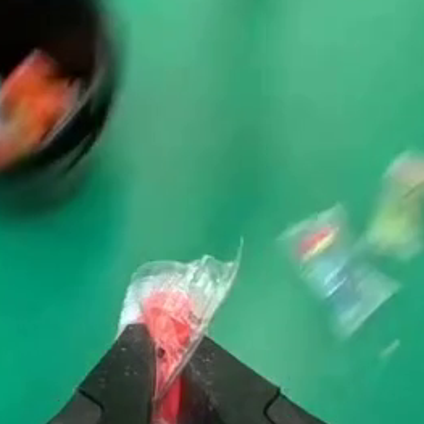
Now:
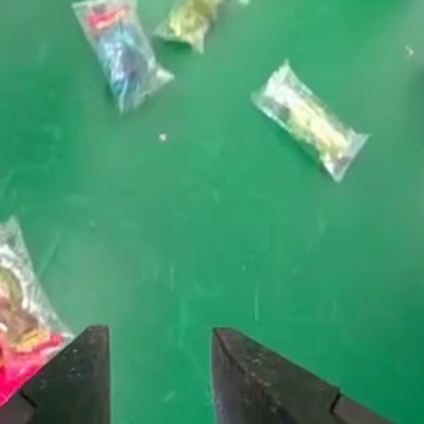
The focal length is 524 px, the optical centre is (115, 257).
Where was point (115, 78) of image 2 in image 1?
[328, 299]
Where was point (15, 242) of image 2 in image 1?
out of view
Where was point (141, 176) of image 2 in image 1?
[374, 398]
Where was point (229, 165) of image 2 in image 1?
out of view
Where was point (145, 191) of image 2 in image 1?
[381, 412]
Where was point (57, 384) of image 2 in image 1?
on the gripper
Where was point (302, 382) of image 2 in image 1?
on the gripper
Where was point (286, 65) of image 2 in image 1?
out of view
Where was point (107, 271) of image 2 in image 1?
out of view
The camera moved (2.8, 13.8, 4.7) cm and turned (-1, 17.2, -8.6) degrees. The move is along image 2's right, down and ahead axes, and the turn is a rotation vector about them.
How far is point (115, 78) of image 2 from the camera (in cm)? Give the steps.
Match in image 1: (328, 299)
Lens distortion: small
With the camera's turn undone = (328, 299) rotated by (1, -17.2, 8.6) degrees = (153, 305)
Disparity in y = 305 - 78 = 227 px
Pixels from centre = 305 - 257 = 48 px
Depth = (focal length × move down - pixels from centre × move ahead) / disparity = (524 × 13.8 - 48 × 4.7) / 227 = (7231.2 - 225.6) / 227 = 7005.6 / 227 = 30.9 cm
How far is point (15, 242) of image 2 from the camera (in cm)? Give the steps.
Match in image 1: out of view, so can't triangulate
Depth by eye ≈ 26.2 cm
